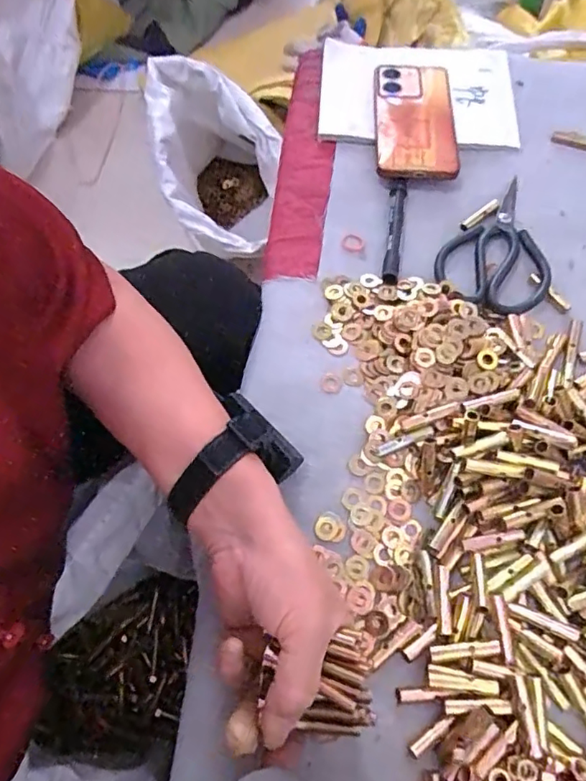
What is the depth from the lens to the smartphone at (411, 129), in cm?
53.3
